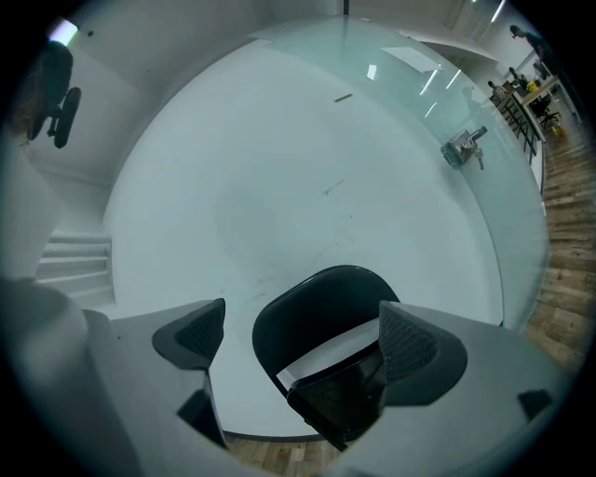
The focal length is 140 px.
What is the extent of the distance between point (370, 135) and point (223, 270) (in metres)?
0.679

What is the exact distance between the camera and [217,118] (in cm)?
47.8

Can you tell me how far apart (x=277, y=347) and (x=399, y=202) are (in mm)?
566

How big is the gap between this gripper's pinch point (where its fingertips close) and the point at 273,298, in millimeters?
350

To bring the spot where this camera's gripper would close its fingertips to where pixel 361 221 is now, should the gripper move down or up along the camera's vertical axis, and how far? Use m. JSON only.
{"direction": "up", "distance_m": 0.094}

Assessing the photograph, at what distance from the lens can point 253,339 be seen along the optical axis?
36.7 cm

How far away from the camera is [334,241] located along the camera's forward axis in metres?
0.394

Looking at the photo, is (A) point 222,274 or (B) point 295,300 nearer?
(B) point 295,300

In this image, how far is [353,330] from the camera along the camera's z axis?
35.1cm

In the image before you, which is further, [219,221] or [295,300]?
[219,221]

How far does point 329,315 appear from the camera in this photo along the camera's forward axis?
1.160 feet

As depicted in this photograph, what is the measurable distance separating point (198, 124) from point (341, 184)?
2.427 ft

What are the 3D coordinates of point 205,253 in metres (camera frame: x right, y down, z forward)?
(-0.341, 0.067, 0.460)

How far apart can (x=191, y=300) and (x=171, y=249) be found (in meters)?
0.237

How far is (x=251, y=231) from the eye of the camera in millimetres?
434

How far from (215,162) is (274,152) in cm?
24.3

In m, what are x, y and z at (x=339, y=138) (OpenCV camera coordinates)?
(0.133, -0.318, 0.399)

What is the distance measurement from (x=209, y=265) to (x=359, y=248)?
505 mm

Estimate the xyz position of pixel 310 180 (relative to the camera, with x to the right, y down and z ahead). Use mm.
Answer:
(36, -168, 410)

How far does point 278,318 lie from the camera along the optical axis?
0.370 meters

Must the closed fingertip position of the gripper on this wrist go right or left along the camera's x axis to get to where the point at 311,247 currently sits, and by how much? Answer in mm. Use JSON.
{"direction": "right", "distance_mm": 44}

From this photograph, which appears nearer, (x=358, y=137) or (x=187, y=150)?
(x=358, y=137)

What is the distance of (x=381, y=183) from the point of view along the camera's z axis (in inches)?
14.83

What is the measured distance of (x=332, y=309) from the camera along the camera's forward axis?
0.353m

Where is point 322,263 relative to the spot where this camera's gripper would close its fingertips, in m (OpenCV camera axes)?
(0.076, 0.026, 0.291)
